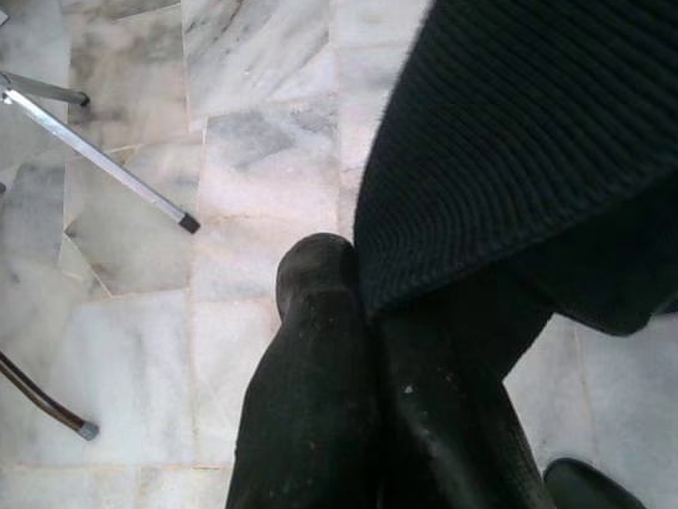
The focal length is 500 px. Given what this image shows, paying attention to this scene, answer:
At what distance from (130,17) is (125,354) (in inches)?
28.66

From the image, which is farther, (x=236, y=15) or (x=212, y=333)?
(x=236, y=15)

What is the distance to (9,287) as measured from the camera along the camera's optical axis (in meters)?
0.948

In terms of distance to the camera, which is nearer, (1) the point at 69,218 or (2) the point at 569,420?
(2) the point at 569,420

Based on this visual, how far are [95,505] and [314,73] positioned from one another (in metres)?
0.812

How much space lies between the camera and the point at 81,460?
0.815 metres

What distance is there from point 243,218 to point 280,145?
141 millimetres

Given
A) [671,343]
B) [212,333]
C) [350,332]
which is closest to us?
[350,332]

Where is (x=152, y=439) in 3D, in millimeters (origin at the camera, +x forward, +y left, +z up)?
(785, 302, -298)

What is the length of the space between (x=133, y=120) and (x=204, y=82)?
169mm

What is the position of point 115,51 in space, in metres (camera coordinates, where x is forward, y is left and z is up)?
(1.029, 0.483, 0.438)

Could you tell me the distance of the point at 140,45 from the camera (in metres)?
1.010

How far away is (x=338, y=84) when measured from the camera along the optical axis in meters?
0.839

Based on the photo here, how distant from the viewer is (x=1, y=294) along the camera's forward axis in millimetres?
952

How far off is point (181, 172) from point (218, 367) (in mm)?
360

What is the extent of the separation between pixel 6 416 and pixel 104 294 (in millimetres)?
293

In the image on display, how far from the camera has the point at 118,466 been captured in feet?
2.602

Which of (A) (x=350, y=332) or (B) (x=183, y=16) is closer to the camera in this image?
(A) (x=350, y=332)

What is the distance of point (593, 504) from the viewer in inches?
21.69

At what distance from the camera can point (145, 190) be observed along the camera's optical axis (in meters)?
0.773

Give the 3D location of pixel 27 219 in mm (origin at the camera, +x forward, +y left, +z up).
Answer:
(977, 640, 71)

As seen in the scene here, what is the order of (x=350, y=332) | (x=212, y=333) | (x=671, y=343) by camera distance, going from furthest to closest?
(x=212, y=333) > (x=671, y=343) > (x=350, y=332)

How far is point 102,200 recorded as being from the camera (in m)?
0.927
